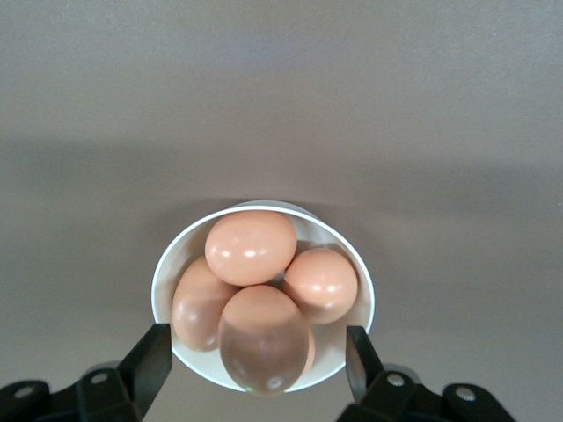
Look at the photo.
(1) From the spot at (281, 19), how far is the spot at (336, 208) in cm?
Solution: 10.7 cm
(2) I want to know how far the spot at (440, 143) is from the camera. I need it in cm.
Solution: 19.2 cm
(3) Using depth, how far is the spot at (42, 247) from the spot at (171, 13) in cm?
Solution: 16.8 cm
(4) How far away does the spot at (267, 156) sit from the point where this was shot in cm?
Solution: 19.7 cm
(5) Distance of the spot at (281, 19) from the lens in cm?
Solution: 17.2 cm
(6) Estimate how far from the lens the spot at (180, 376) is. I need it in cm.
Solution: 25.7 cm
